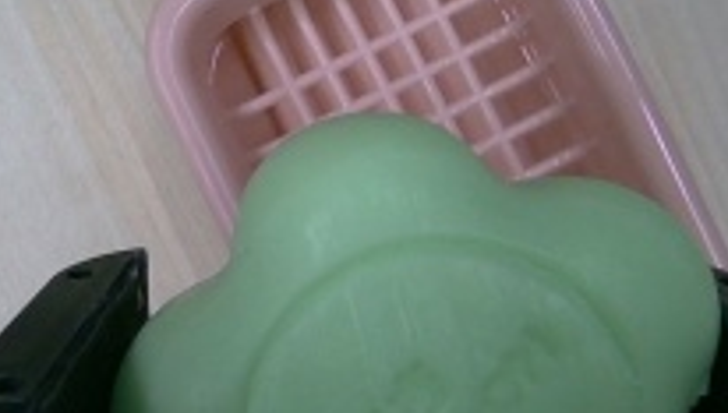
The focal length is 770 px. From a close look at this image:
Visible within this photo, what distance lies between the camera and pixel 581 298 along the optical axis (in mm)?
71

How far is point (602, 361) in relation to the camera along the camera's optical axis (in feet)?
0.232

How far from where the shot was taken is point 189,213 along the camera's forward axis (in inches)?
6.97

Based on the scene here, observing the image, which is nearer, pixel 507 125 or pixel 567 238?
pixel 567 238

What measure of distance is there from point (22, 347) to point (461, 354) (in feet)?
0.135

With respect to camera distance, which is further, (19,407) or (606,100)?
(606,100)

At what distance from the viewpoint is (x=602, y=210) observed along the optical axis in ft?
0.258

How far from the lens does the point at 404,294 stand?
6.8cm

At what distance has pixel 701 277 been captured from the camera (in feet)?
0.264

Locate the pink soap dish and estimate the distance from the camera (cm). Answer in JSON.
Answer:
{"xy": [609, 114], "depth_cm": 15.4}

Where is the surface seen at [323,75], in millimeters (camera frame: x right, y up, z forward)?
(-9, 27, 164)

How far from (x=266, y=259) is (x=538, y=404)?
28 millimetres

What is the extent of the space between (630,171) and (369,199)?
0.101m

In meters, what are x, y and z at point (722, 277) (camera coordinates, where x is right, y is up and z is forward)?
(0.041, -0.008, 0.090)

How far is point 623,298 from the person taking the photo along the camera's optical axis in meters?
0.074

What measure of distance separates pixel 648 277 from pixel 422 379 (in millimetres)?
25

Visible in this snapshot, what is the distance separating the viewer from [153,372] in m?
0.075

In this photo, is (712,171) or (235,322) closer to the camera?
(235,322)
